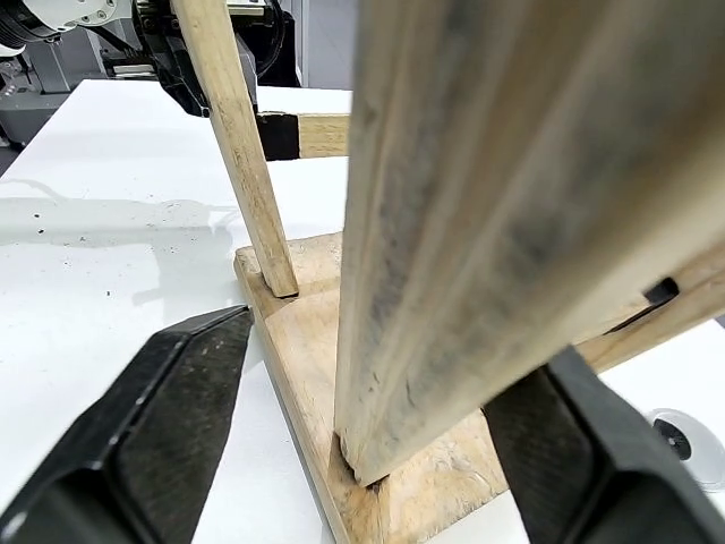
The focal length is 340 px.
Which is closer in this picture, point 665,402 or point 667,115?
point 667,115

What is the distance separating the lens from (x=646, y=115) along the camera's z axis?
0.125ft

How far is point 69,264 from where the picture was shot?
290 millimetres

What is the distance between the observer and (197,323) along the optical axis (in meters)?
0.078

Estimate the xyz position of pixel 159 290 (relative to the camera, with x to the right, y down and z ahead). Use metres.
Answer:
(-0.164, -0.002, 0.282)

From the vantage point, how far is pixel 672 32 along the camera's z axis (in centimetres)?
3.5

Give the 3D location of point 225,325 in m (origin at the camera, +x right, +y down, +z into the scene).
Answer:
(-0.032, 0.008, 0.083)

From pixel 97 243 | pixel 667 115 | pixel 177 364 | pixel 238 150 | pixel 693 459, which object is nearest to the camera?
pixel 667 115

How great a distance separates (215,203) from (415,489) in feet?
1.085

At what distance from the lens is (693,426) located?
0.811 feet

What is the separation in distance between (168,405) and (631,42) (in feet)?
0.269

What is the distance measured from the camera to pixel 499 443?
76 millimetres

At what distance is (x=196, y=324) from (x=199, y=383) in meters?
0.013

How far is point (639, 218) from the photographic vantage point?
42 millimetres

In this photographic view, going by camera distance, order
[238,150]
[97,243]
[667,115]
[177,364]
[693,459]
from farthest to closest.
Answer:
[97,243] → [693,459] → [238,150] → [177,364] → [667,115]

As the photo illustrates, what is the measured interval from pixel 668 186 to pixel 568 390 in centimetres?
3.6

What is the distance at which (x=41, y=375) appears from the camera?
22.4cm

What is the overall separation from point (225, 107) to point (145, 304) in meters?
0.181

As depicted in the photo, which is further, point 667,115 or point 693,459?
point 693,459

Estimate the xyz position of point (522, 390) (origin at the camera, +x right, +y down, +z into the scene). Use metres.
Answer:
(0.033, 0.020, 0.070)

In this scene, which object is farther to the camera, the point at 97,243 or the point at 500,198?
the point at 97,243

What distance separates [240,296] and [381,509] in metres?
0.194

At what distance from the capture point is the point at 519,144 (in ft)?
0.144
